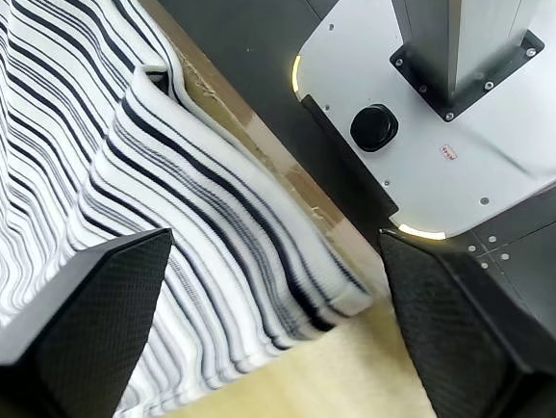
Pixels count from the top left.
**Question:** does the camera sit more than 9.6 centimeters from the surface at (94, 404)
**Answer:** No.

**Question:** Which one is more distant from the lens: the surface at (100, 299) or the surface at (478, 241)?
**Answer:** The surface at (478, 241).

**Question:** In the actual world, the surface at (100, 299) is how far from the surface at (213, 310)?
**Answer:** 7.5 centimeters.

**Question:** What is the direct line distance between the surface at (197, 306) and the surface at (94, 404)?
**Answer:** 7.4 centimeters.

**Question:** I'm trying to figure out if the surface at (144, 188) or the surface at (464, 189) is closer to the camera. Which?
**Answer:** The surface at (144, 188).

